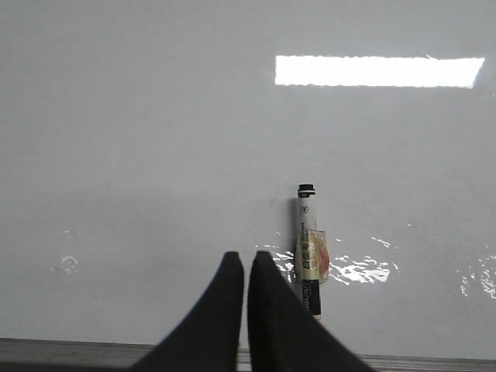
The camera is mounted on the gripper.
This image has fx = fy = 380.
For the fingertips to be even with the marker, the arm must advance 0.18 m.
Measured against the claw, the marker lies right.
